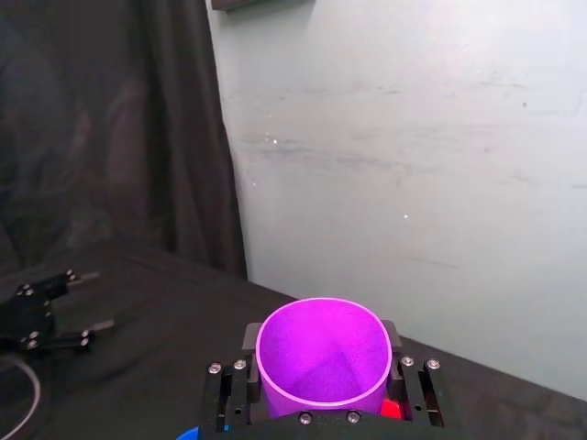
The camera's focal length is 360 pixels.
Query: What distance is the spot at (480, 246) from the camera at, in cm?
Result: approx. 63.7 centimetres
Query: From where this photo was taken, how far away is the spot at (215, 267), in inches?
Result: approx. 38.1 inches
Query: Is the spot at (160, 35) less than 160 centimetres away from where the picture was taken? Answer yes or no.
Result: yes
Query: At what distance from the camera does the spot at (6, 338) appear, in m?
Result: approx. 0.329 metres
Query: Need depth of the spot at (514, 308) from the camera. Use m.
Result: approx. 0.636 metres
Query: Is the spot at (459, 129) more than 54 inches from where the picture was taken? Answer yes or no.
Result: no
